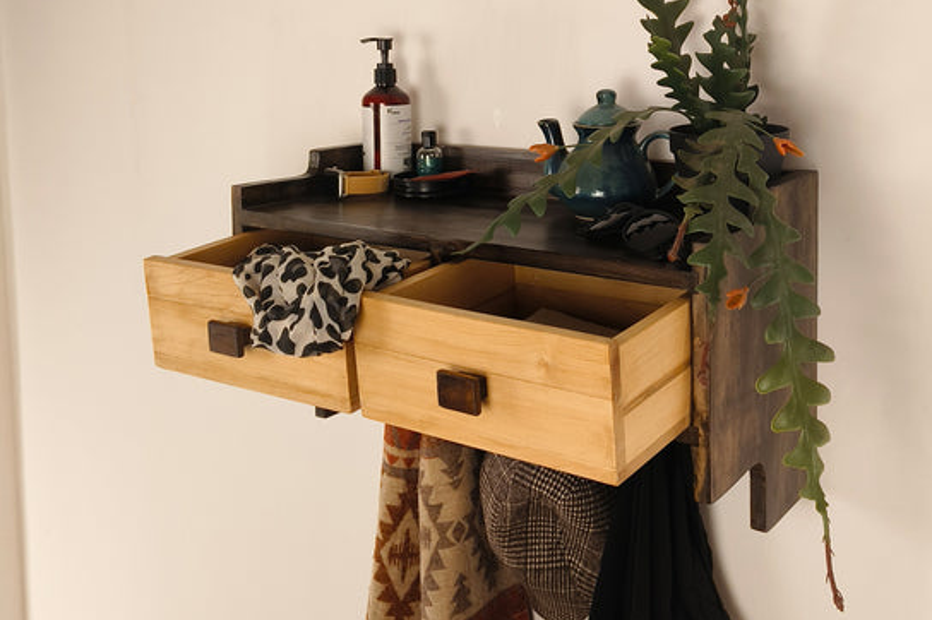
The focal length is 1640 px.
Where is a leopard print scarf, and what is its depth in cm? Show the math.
Location: (310, 293)
Endpoints: (252, 310), (408, 262)
Size in the image = sqrt((408 - 252)^2 + (310 - 262)^2) = 163 px
Physical size ≈ 19.6 cm
Distance from the camera = focal length * physical size / size in the image = 1640 * 19.6 / 163 = 197.2 cm
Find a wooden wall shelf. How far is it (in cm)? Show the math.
Location: (564, 254)
Endpoints: (235, 187), (764, 367)
Size in the image = sqrt((764 - 235)^2 + (367 - 187)^2) = 559 px
Physical size ≈ 69.8 cm
Distance from the camera = focal length * physical size / size in the image = 1640 * 69.8 / 559 = 204.8 cm
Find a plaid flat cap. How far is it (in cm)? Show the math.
Location: (547, 531)
Endpoints: (511, 458), (586, 615)
Size in the image = sqrt((586 - 511)^2 + (615 - 458)^2) = 174 px
Physical size ≈ 23.6 cm
Distance from the camera = focal length * physical size / size in the image = 1640 * 23.6 / 174 = 222.4 cm
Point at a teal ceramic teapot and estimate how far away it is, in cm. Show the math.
Location: (614, 165)
Endpoints: (583, 112), (621, 201)
Size in the image = sqrt((621 - 583)^2 + (201 - 112)^2) = 97 px
Physical size ≈ 12.0 cm
Distance from the camera = focal length * physical size / size in the image = 1640 * 12.0 / 97 = 202.9 cm
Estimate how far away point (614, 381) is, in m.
1.781
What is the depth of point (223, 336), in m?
2.054
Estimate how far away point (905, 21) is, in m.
1.995
